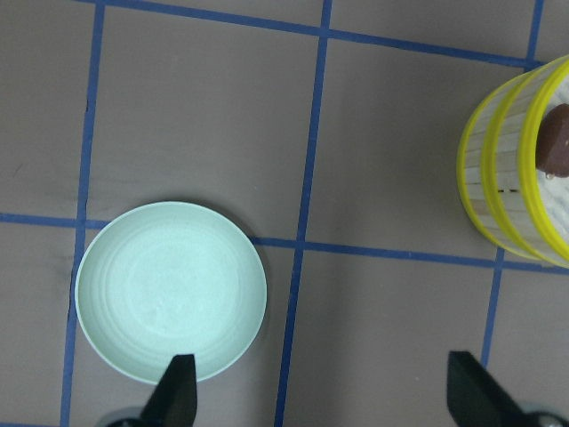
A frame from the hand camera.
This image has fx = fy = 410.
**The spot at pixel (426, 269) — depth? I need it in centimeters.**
Depth: 48.9 centimeters.

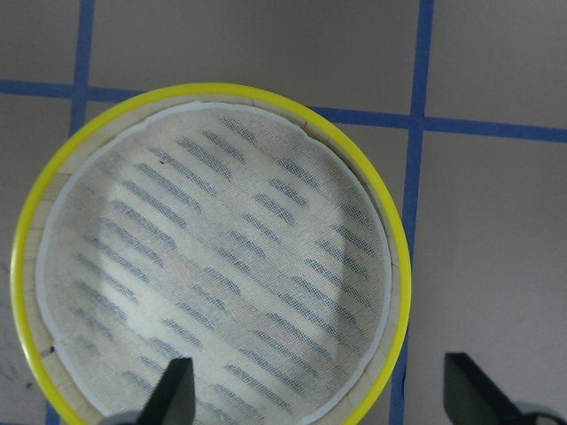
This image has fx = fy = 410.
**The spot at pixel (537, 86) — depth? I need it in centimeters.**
Depth: 28.6 centimeters.

